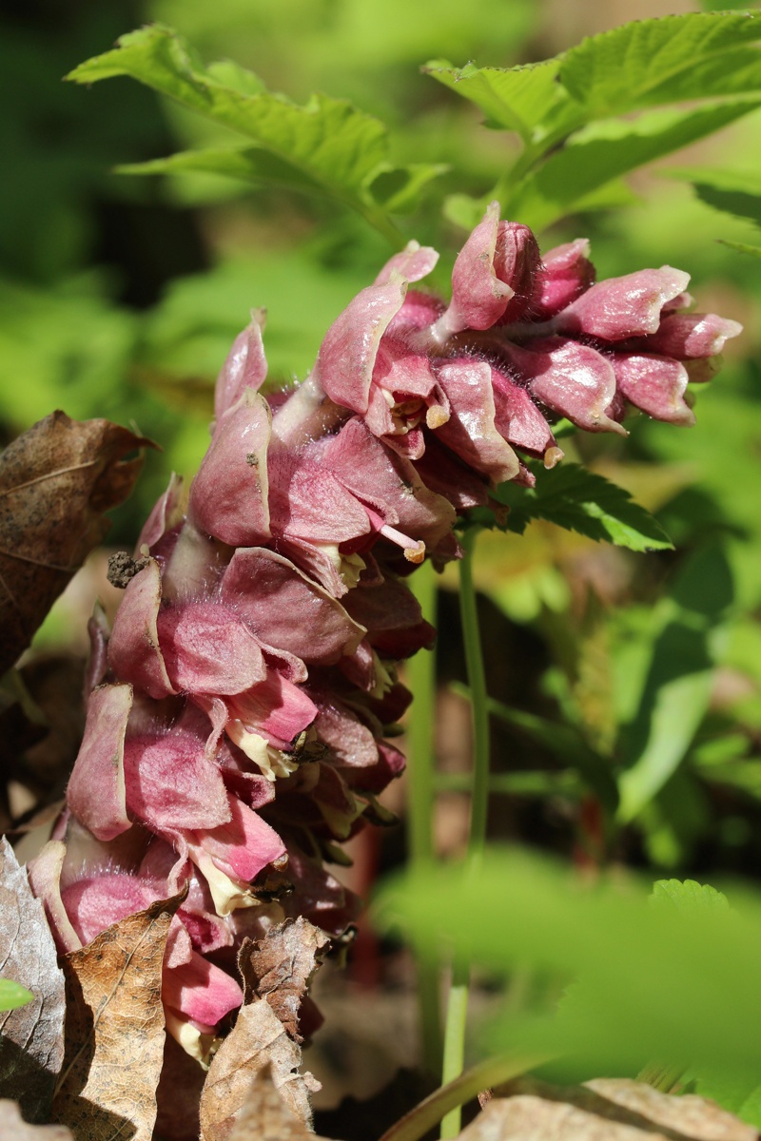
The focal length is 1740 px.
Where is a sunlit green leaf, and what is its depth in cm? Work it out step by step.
Pixel: (256, 116)
Endpoints: (108, 51), (419, 184)
Apparent size = sqrt((419 - 108)^2 + (184 - 51)^2) = 338 px
Actual size: about 3.3 cm
Depth = focal length * actual size / apparent size = 1740 * 3.3 / 338 = 17.0 cm
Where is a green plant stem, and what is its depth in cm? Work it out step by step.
Pixel: (425, 808)
Endpoints: (425, 561), (430, 1073)
Apparent size = sqrt((430 - 425)^2 + (1073 - 561)^2) = 512 px
Actual size: about 5.5 cm
Depth = focal length * actual size / apparent size = 1740 * 5.5 / 512 = 18.7 cm
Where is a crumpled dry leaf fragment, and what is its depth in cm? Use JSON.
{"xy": [283, 968], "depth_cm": 14.2}
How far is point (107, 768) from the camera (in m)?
0.136
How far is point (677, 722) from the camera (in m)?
0.199
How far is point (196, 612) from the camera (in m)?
0.139
